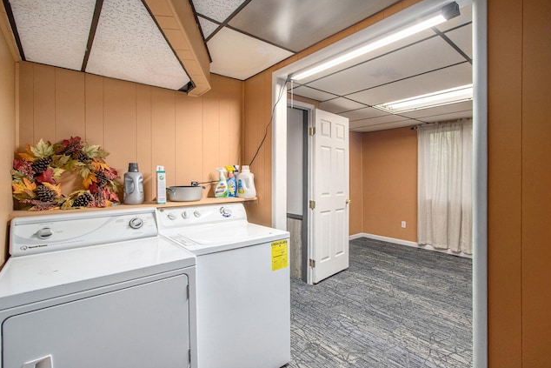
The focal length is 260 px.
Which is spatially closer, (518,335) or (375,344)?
(518,335)

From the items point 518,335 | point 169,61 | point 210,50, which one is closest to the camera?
point 518,335

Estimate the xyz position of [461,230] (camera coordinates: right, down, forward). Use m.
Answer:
(2.97, 0.74, 4.11)

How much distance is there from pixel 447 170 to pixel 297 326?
3627 millimetres

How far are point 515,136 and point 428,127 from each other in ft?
12.5

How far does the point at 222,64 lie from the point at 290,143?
56.9 inches

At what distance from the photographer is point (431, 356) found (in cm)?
184

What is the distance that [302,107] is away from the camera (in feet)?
9.85

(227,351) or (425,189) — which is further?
(425,189)

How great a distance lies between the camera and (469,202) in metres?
3.98

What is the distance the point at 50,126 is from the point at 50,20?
2.32ft

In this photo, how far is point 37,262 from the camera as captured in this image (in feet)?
3.90

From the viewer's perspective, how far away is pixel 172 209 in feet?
5.99

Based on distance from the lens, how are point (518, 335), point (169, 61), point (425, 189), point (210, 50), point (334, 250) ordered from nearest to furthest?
point (518, 335) < point (169, 61) < point (210, 50) < point (334, 250) < point (425, 189)

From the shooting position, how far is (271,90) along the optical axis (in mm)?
2172

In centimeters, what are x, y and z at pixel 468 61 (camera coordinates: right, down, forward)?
(154, -97, 203)

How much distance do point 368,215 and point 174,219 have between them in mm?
4377

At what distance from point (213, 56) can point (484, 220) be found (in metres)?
1.99

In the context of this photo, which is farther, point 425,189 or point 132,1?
point 425,189

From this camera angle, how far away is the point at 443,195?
4.25m

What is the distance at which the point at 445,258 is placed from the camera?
4006 mm

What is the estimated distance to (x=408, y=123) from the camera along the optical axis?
4370 mm

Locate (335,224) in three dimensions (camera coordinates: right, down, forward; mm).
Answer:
(777, 521, 3347)
